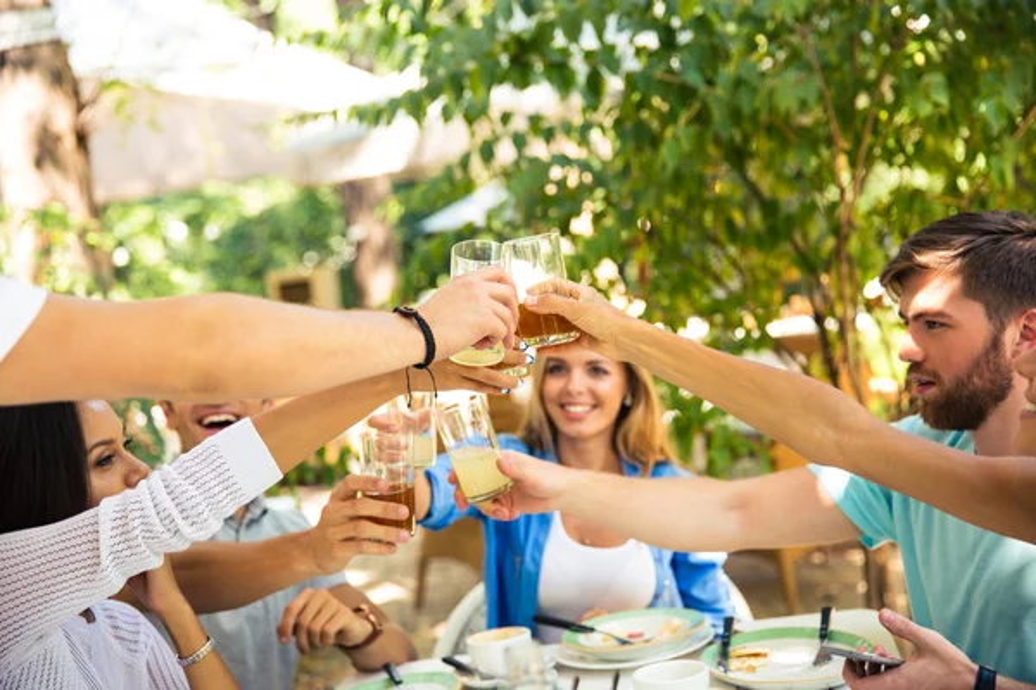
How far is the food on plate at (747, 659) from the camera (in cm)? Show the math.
Edge pixels: (729, 659), (769, 661)
True size ≈ 8.2 cm
Apparent size = √((769 − 729)² + (661 − 659)²) = 40 px
Focal length ≈ 1140 px
Depth = focal length × true size / apparent size = 1140 × 8.2 / 40 = 233.7 cm
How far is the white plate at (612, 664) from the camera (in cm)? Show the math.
Edge pixels: (555, 660), (712, 640)
True size ≈ 33.6 cm
Apparent size = √((712 − 555)² + (660 − 640)²) = 158 px
Depth = focal length × true size / apparent size = 1140 × 33.6 / 158 = 242.4 cm
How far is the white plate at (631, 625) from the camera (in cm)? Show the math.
Edge pixels: (560, 646), (712, 625)
True size ≈ 34.0 cm
Apparent size = √((712 − 560)² + (646 − 625)²) = 153 px
Depth = focal length × true size / apparent size = 1140 × 34.0 / 153 = 253.3 cm
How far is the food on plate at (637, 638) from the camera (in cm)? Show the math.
Edge pixels: (600, 634), (690, 623)
True size ≈ 20.2 cm
Apparent size = √((690 − 600)² + (634 − 623)²) = 91 px
Depth = focal length × true size / apparent size = 1140 × 20.2 / 91 = 253.1 cm
